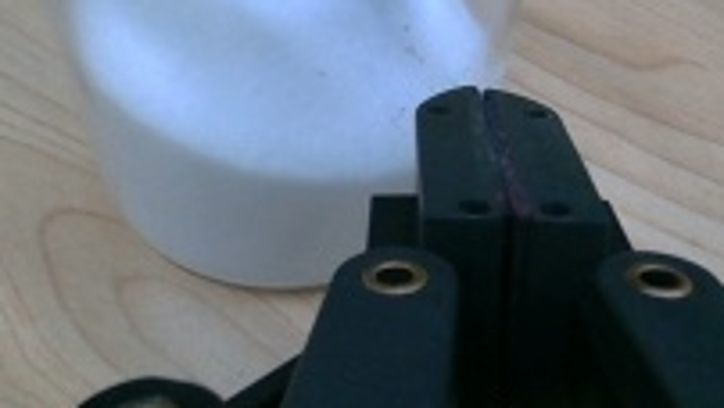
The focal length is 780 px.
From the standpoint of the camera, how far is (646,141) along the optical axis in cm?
17.0

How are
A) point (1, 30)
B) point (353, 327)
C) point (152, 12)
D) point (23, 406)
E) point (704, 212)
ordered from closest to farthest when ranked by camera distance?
point (353, 327) → point (152, 12) → point (23, 406) → point (704, 212) → point (1, 30)

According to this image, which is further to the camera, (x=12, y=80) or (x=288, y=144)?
(x=12, y=80)

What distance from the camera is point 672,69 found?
184mm

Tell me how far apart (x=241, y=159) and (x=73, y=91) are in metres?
0.074

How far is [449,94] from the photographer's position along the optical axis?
10.6 cm

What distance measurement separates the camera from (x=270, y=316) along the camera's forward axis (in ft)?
0.462

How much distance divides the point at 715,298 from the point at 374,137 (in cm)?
5.8

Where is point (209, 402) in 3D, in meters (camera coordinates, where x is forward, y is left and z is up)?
(0.064, 0.012, -0.015)

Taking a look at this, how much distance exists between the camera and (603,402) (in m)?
0.074

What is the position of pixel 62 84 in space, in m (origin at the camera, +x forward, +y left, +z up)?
(0.173, 0.065, 0.027)

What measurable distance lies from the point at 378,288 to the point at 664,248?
3.89 inches

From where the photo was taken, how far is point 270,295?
144 millimetres

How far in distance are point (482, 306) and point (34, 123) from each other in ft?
0.394

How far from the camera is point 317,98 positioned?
0.110 m

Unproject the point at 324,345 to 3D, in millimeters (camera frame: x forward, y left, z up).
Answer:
(65, 3, -11)

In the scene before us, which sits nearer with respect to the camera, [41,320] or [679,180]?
[41,320]

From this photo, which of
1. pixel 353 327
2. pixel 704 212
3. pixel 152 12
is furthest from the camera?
pixel 704 212

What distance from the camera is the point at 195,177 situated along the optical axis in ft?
0.394

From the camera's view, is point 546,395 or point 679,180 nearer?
point 546,395

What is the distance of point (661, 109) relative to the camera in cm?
17.6

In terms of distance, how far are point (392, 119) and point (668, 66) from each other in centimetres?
10.4

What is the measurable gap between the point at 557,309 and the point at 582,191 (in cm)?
1.3
